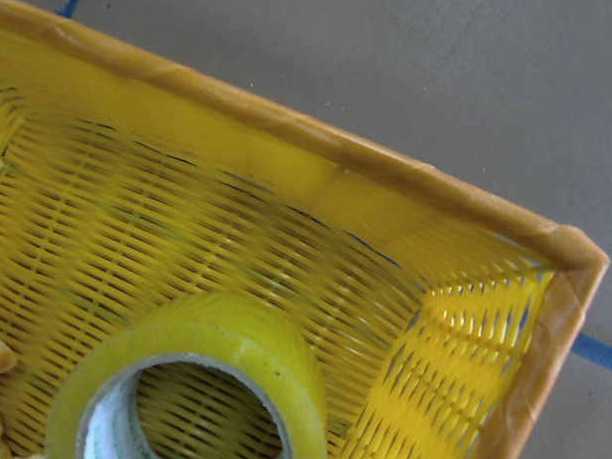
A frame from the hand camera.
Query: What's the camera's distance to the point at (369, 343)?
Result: Approximately 21.4 cm.
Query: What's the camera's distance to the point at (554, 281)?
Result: Approximately 15.7 cm.
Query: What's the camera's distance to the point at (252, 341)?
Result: Approximately 16.9 cm.
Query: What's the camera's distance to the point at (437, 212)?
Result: Approximately 16.0 cm.
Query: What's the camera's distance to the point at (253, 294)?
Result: Approximately 21.6 cm.
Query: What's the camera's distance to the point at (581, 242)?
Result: Approximately 14.9 cm.
